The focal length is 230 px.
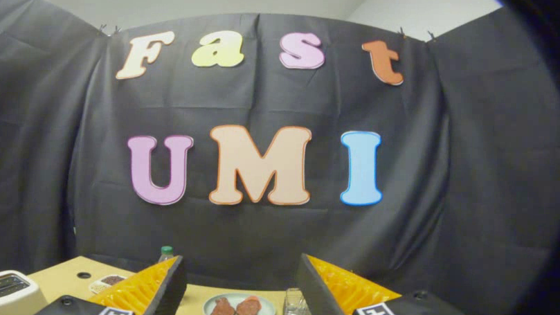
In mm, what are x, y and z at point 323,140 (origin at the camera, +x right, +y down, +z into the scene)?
(159, -70, 810)

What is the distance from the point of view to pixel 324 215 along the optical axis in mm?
766

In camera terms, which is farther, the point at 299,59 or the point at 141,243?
the point at 299,59

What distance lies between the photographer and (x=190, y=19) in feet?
3.028

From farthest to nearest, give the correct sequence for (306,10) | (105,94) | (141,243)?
(306,10)
(105,94)
(141,243)

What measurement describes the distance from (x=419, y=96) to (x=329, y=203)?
684 millimetres

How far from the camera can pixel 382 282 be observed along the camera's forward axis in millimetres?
727

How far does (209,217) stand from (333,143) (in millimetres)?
537

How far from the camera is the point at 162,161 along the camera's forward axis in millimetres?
770

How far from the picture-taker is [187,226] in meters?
0.737

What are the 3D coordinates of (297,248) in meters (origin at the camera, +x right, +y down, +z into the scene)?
(0.073, 0.366, 0.746)

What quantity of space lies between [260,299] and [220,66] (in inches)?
38.55

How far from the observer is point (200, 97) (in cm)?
82.2

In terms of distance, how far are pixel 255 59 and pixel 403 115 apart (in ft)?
2.183

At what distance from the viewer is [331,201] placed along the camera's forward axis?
77.5cm

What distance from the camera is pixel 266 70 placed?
0.852m

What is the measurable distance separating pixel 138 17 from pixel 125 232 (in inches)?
78.12

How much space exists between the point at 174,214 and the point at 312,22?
116.7 centimetres

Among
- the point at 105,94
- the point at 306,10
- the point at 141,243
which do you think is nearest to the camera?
the point at 141,243

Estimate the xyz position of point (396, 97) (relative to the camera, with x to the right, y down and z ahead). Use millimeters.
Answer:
(507, -296, 856)

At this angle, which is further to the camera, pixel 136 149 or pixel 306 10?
pixel 306 10

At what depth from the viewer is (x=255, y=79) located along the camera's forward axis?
2.757 feet
